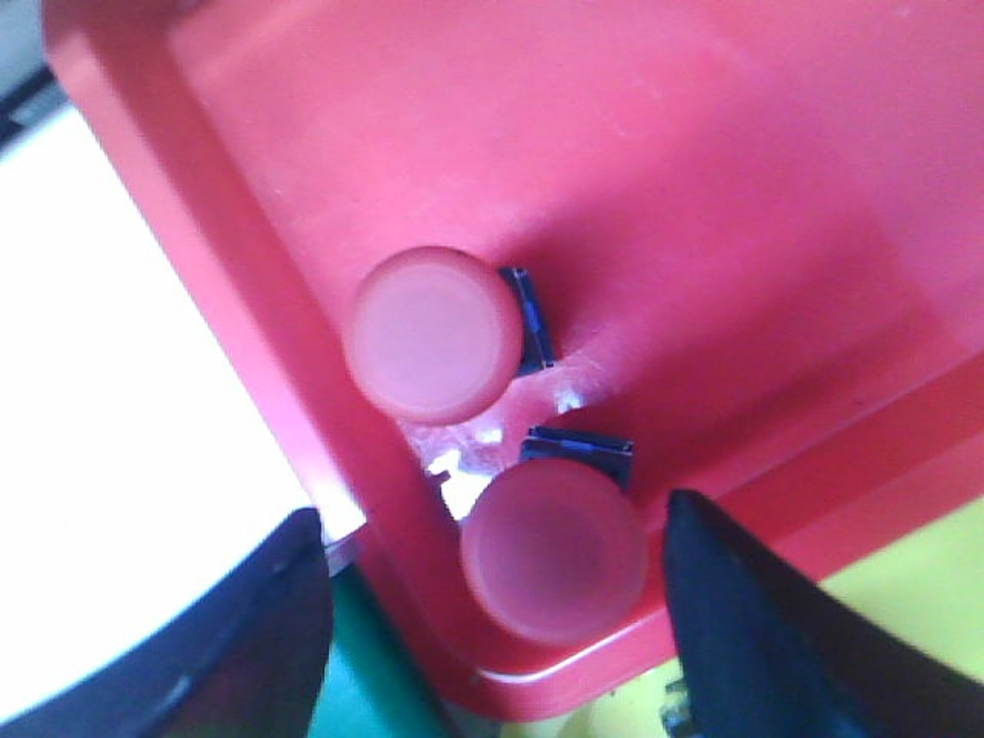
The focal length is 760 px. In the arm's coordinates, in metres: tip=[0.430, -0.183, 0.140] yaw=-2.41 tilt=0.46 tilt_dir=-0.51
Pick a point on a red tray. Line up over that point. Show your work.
Red tray: at (735, 191)
Where the gripper would land: (535, 522)
Gap right in the image ≈ 0.051 m
Gap up in the image ≈ 0.084 m
Image right, in the arm's axes = (cos(yaw), sin(yaw)) = (cos(-2.41), sin(-2.41)) = (-0.744, -0.668)
Image up, in the arm's axes = (-sin(yaw), cos(yaw)) = (0.668, -0.744)
Move = gap right × image right + gap up × image up = 0.051 × (-0.744, -0.668) + 0.084 × (0.668, -0.744) = (0.018, -0.097) m
New position = tip + move = (0.430, -0.183) + (0.018, -0.097) = (0.448, -0.280) m
Distance to move = √(0.018² + (-0.097)²) = 0.099 m
Lined up before moving (within 0.02 m)? 0.099 ≥ 0.02, so no
